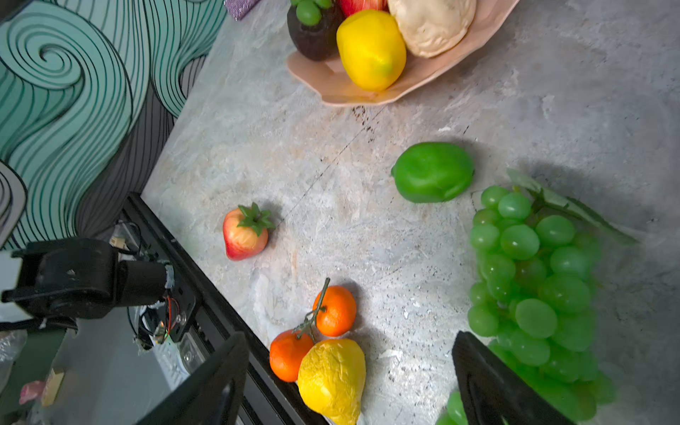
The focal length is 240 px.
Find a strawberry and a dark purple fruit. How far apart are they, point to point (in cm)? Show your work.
Strawberry: at (246, 225), depth ≈ 27.9 cm
Dark purple fruit: at (315, 40), depth ≈ 25.2 cm
Gap in the image plane ≈ 20.2 cm
Depth gap = 27.9 - 25.2 = 2.7 cm
Straight-line distance = sqrt(gap in the image plane^2 + depth gap^2) = sqrt(20.2^2 + 2.7^2) = 20.4 cm
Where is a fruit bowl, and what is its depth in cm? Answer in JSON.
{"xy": [324, 75], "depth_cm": 28.2}
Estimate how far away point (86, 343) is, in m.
0.49
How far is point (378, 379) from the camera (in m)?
0.21
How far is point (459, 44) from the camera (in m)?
0.22
